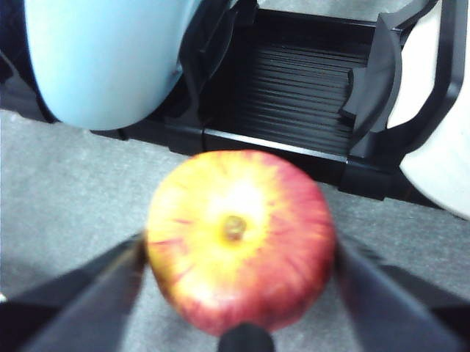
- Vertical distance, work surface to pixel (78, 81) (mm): 95
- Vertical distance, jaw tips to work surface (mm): 35
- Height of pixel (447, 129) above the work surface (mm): 49
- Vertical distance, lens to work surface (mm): 164
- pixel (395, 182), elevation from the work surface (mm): 15
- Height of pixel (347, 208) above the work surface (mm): 0
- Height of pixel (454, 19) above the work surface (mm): 67
